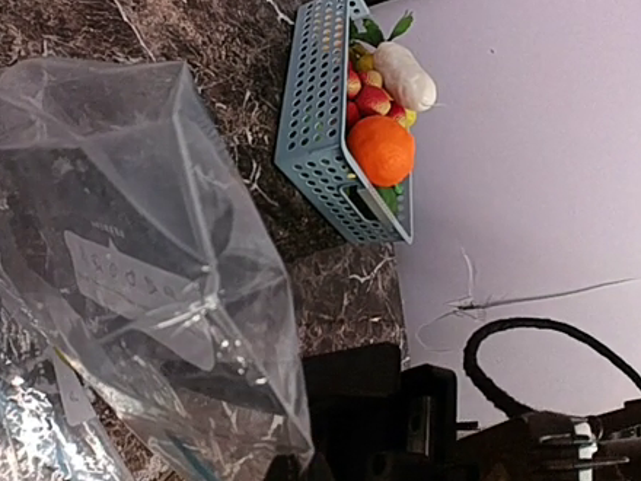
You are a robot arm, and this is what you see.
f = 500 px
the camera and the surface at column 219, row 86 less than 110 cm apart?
Yes
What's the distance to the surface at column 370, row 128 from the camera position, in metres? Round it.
Roughly 0.49 m
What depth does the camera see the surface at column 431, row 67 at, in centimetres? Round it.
Roughly 85 cm
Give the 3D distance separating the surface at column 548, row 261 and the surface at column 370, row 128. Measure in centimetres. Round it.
Roughly 47 cm
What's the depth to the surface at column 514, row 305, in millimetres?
Roughly 808 mm
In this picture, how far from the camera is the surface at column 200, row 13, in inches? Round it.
Roughly 17 in
